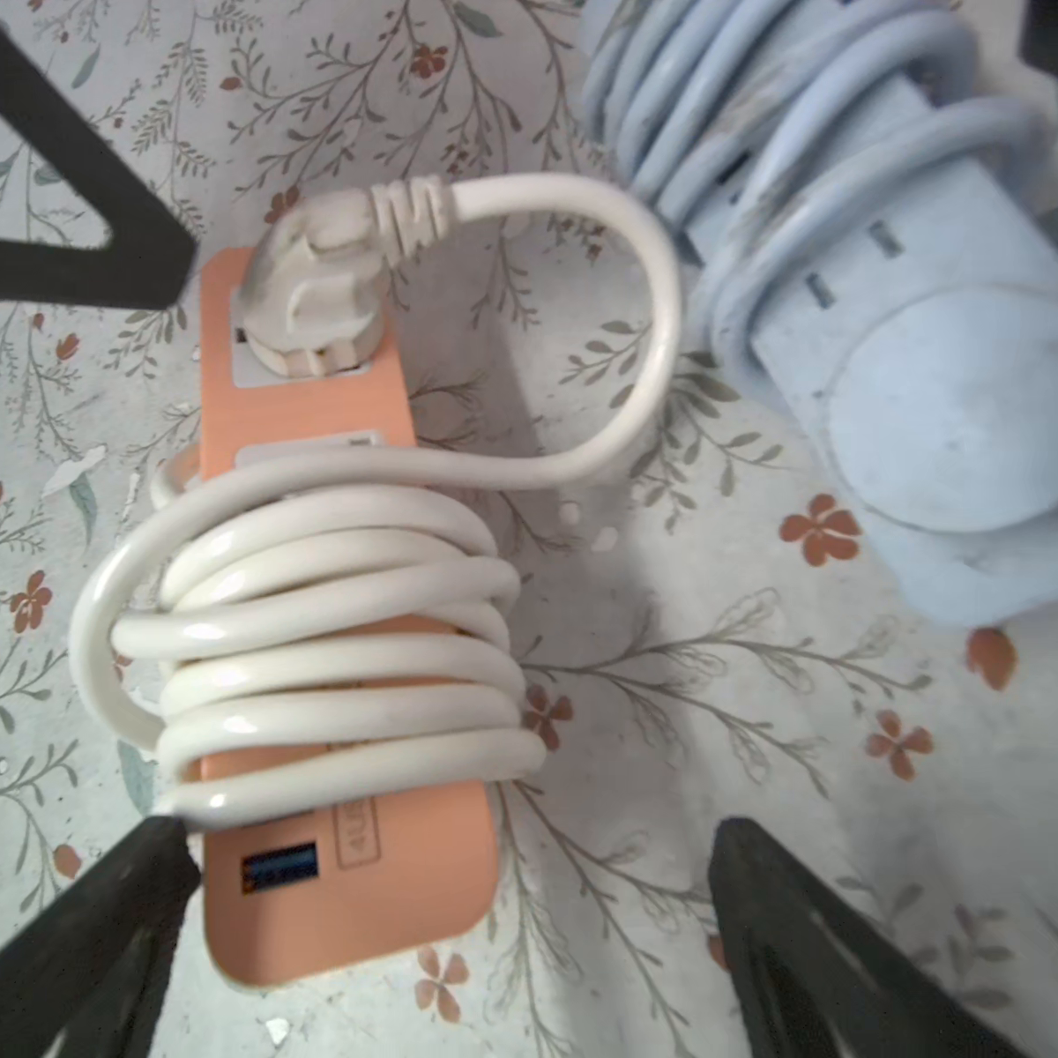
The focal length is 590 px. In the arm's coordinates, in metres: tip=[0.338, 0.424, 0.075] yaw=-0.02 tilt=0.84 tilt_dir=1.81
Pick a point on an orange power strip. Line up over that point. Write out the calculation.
Orange power strip: at (341, 929)
Where the gripper would land: (456, 853)
Error right in the picture ≈ -0.018 m
Error up in the picture ≈ -0.010 m
Picture right, in the arm's axes = (cos(yaw), sin(yaw)) = (cos(-0.02), sin(-0.02)) = (1.000, -0.020)
Picture up, in the arm's axes = (-sin(yaw), cos(yaw)) = (0.020, 1.000)
Move = error right * picture right + error up * picture up = -0.018 * (1.000, -0.020) + (-0.010) * (0.020, 1.000) = (-0.018, -0.010) m
New position = tip + move = (0.338, 0.424) + (-0.018, -0.010) = (0.320, 0.414) m
Distance to move = sqrt((-0.018)^2 + (-0.010)^2) = 0.021 m
Already lined up (within 0.02 m)? 0.021 >= 0.02, so no
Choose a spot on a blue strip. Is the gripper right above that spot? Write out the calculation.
Blue strip: at (964, 412)
Where the gripper would land: (456, 853)
Error right in the picture ≈ 0.083 m
Error up in the picture ≈ 0.063 m
Picture right, in the arm's axes = (cos(yaw), sin(yaw)) = (cos(-0.02), sin(-0.02)) = (1.000, -0.020)
Picture up, in the arm's axes = (-sin(yaw), cos(yaw)) = (0.020, 1.000)
Move = error right * picture right + error up * picture up = 0.083 * (1.000, -0.020) + 0.063 * (0.020, 1.000) = (0.084, 0.061) m
New position = tip + move = (0.338, 0.424) + (0.084, 0.061) = (0.422, 0.485) m
Distance to move = sqrt(0.084^2 + 0.061^2) = 0.104 m
Lined up (within 0.02 m)? 0.104 >= 0.02, so no
